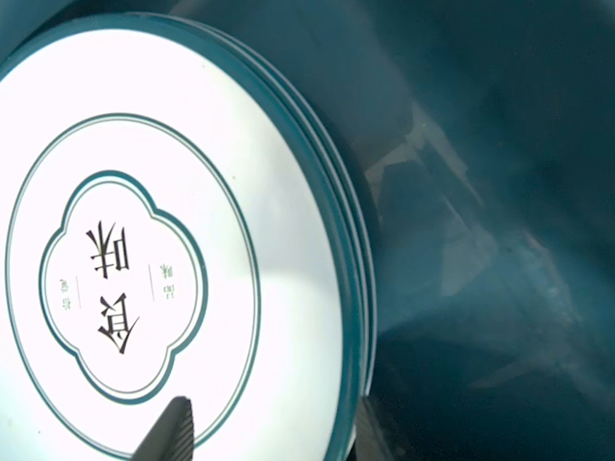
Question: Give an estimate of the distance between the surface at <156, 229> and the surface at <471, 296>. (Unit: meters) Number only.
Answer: 0.105

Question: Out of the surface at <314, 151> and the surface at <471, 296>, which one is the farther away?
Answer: surface at <471, 296>

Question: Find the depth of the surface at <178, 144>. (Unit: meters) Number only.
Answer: 0.120

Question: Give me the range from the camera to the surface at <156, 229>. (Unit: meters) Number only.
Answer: 0.129

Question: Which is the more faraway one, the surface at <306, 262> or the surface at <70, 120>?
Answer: surface at <70, 120>

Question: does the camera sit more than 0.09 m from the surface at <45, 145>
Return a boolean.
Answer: True

